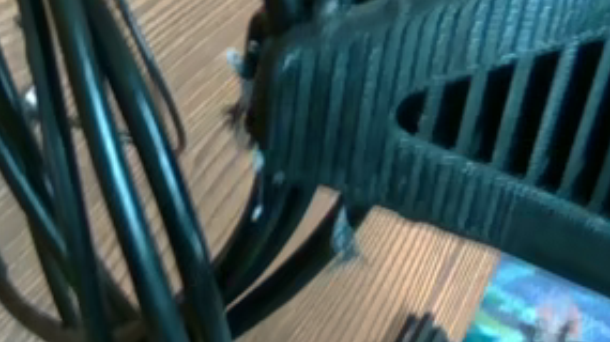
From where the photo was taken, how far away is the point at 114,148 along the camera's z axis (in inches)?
3.48

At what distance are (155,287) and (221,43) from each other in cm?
38.5

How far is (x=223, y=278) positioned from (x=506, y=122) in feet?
0.148

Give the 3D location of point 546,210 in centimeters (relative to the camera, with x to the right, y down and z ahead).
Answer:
(2.8, 0.5, 8.6)

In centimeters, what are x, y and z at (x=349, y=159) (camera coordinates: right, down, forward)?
(0.5, -0.1, 8.0)

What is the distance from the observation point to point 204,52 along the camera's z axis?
450 millimetres

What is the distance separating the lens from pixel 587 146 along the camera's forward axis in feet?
0.283

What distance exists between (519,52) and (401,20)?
0.013m

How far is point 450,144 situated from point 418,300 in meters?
0.487

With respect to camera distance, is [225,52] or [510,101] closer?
[510,101]

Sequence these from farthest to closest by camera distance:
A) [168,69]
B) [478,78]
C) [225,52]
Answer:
1. [225,52]
2. [168,69]
3. [478,78]

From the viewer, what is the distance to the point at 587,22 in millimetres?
76

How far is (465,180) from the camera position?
8.4 cm

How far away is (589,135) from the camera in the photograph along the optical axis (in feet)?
0.281

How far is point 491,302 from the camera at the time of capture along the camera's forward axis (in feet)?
3.659

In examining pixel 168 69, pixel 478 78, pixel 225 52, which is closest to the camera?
pixel 478 78

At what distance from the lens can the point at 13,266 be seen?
333mm

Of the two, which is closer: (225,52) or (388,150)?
(388,150)

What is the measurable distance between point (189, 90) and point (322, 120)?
1.206 feet

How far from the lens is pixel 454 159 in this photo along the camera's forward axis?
82mm

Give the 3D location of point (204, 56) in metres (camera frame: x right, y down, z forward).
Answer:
(-0.067, -0.075, 0.449)

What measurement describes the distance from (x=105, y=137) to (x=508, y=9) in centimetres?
5.0

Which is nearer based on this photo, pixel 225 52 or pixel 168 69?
pixel 168 69
